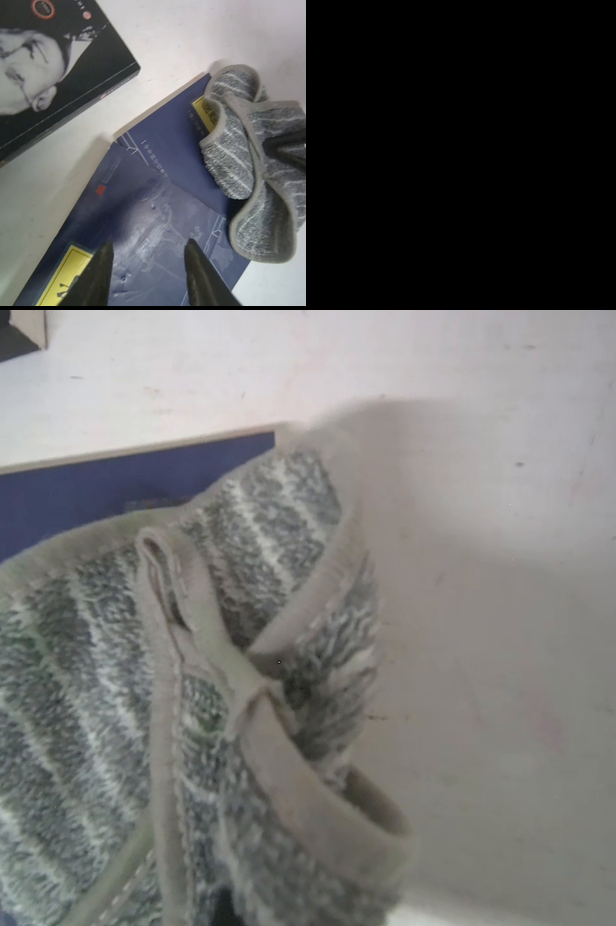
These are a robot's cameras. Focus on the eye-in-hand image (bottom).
camera to the grey striped cloth at (138, 706) distance pls
I need it in cm. ~10.0 cm
What's the range from the camera to point (470, 695)? I need it in cm. ~11.5 cm
Compute the depth of point (32, 741) in camera coordinates. I need it in cm. ~10.1 cm
How far into the scene is point (96, 659), counting from the camera? I need it in cm. ~10.1 cm
Tell me if point (170, 688) is farther away than point (541, 890). Return a boolean. false
